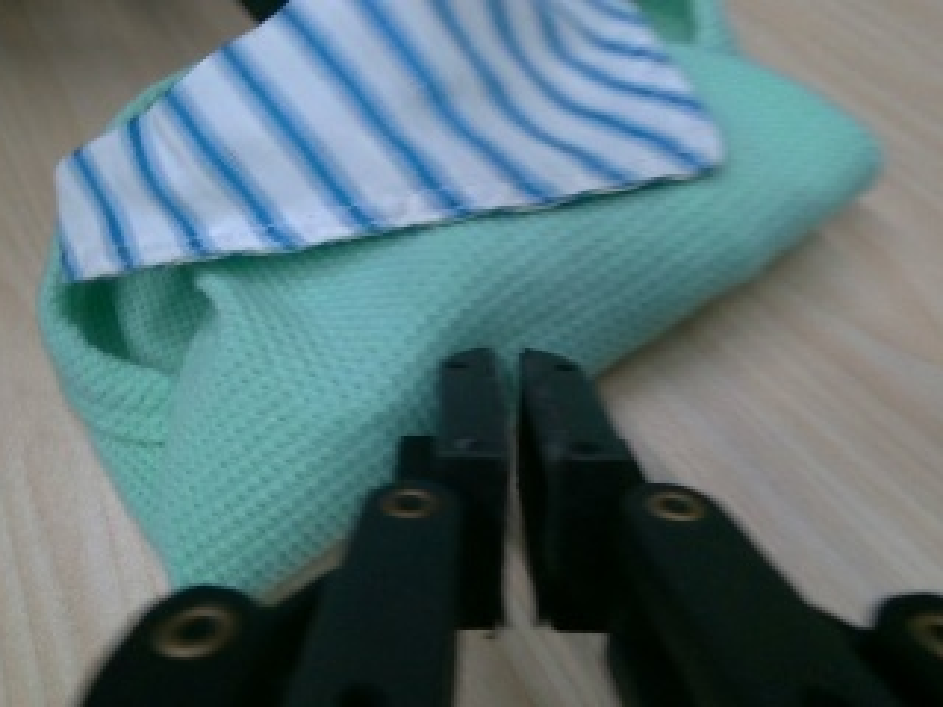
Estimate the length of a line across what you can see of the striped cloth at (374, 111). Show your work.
Real span ≈ 12.0 cm
Edges: (57, 167), (667, 60)
Span in pixels = √((667 - 57)² + (167 - 60)²) = 619 px
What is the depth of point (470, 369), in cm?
8.7
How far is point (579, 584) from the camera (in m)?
0.07
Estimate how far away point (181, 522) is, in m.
0.09
